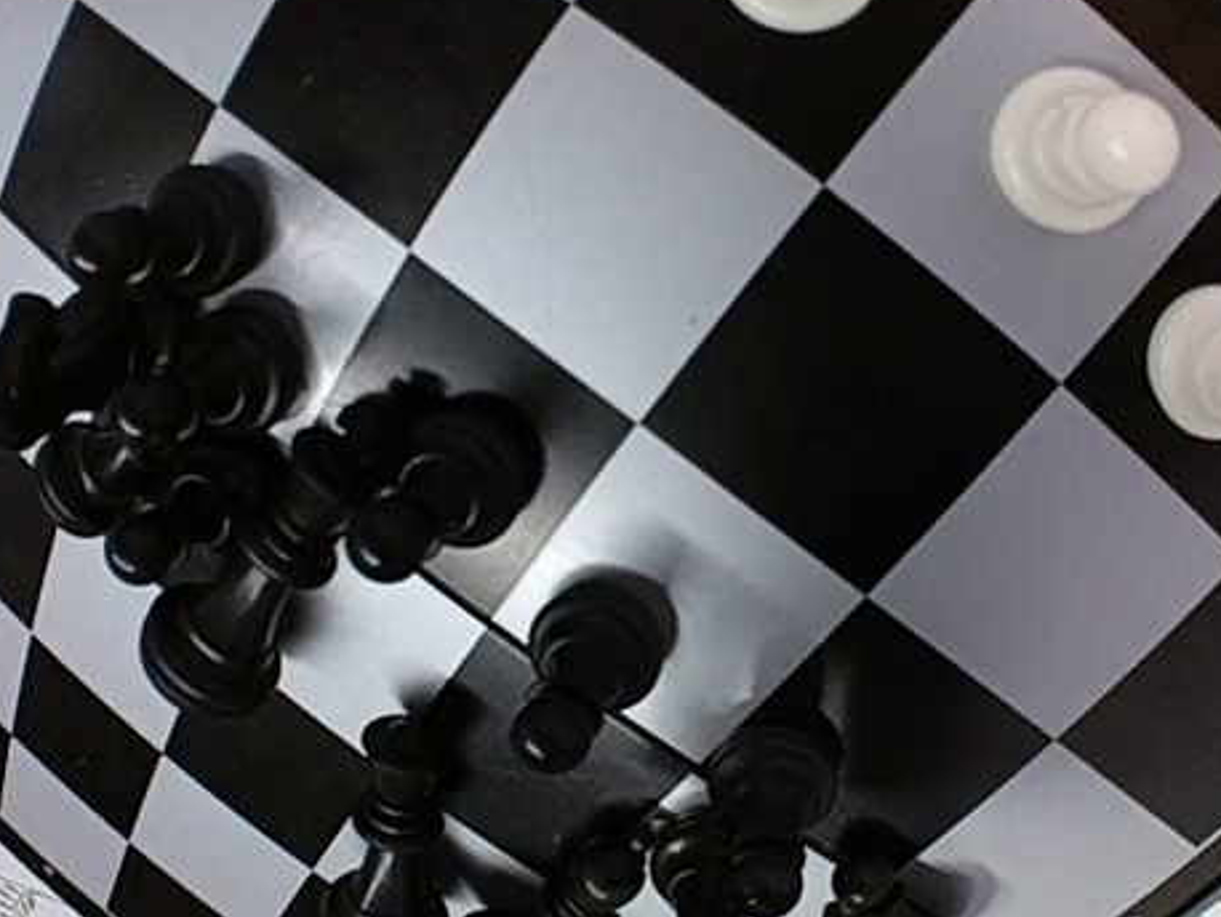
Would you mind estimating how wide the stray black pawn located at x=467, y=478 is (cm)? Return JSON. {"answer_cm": 1.4}
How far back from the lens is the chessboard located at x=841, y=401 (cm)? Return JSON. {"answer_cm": 9.2}
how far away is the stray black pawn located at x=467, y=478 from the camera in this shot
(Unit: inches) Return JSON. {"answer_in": 3.7}
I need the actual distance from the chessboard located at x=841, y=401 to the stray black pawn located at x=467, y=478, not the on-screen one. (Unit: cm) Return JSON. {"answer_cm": 4.0}
